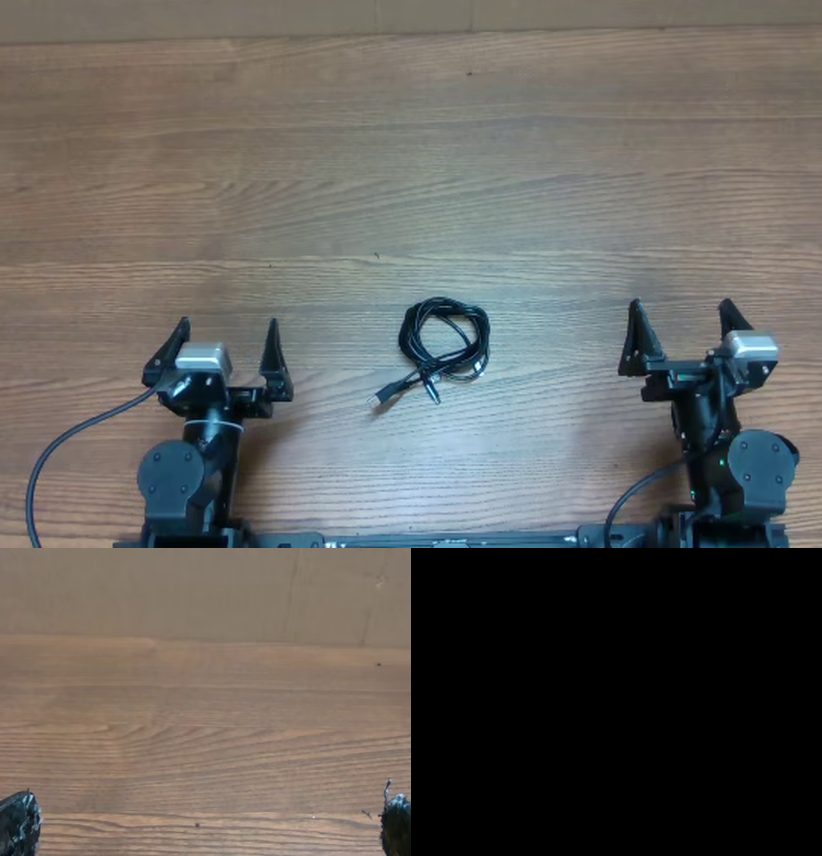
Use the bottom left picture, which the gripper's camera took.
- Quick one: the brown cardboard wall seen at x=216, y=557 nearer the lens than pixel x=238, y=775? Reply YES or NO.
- NO
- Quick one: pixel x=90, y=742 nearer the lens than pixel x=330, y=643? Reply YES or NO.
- YES
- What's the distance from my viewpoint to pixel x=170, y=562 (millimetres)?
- 552 mm
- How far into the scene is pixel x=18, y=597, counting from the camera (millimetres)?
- 577 mm
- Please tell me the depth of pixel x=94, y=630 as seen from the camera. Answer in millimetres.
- 609 mm
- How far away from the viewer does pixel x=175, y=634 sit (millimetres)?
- 613 mm
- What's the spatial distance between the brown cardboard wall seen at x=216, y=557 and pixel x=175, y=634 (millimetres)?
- 144 mm
